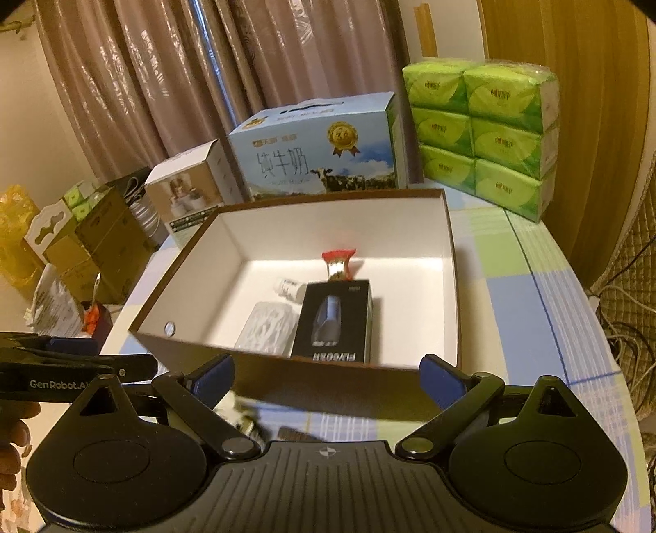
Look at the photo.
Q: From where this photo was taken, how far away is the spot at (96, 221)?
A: 941 millimetres
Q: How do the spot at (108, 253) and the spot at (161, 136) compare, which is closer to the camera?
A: the spot at (108, 253)
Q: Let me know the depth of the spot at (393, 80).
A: 1081 millimetres
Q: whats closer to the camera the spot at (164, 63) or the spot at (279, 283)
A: the spot at (279, 283)
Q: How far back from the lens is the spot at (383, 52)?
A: 996 millimetres
